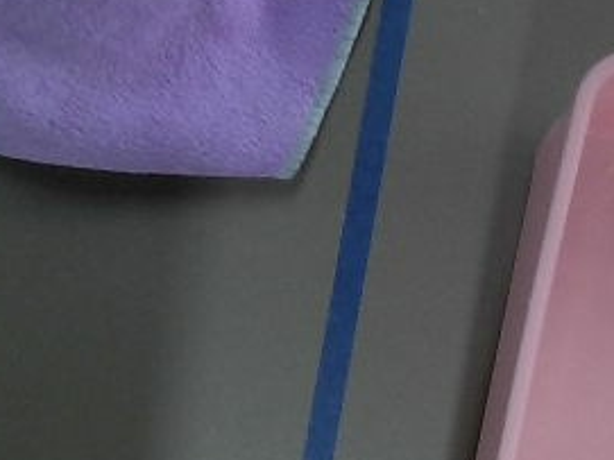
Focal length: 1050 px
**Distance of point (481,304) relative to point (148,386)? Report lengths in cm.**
11.4 cm

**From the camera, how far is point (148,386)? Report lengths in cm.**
35.7 cm

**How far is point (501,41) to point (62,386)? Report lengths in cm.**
18.5 cm

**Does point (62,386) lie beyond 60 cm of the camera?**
No

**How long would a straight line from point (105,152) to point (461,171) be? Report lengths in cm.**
11.4 cm

